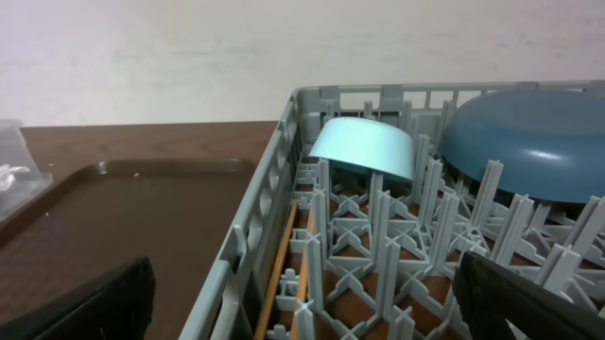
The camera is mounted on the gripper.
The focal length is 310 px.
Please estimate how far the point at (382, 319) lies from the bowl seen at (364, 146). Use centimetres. 15.0 centimetres
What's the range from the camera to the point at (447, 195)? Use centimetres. 24.3 centimetres
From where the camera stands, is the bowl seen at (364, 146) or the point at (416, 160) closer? The bowl seen at (364, 146)
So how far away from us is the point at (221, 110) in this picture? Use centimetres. 60.7 centimetres
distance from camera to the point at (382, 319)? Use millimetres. 247 millimetres
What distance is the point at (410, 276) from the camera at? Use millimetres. 260 millimetres
